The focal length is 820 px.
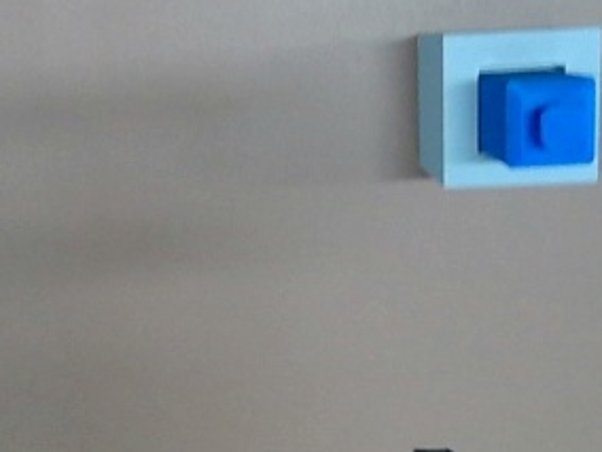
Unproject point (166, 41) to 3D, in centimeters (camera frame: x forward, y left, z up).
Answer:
(53.9, 9.1, 12.4)

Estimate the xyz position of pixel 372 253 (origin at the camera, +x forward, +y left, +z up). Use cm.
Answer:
(57.7, -4.8, -1.8)

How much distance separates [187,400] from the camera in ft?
1.954

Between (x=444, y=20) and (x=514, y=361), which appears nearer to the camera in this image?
(x=444, y=20)

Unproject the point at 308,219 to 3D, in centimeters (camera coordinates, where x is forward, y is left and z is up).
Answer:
(57.0, -0.4, 0.5)

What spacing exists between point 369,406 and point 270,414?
0.072 m

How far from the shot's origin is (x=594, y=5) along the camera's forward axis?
54.7 cm

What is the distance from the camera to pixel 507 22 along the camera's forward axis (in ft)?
1.794

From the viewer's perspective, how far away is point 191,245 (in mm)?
570

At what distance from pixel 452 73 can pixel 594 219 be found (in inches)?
6.80

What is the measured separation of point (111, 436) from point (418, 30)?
0.361m

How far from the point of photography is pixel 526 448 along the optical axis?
0.615m

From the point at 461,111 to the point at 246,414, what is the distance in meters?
0.269

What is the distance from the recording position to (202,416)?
23.58 inches

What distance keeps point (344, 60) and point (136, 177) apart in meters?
0.163

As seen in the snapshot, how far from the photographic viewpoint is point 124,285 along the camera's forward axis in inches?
22.61

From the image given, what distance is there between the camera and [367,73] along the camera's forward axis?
550 millimetres

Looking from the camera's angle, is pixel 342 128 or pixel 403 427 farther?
pixel 403 427

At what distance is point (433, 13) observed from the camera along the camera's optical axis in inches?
21.40

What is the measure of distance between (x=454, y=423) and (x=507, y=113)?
0.262m

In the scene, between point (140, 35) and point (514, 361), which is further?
point (514, 361)
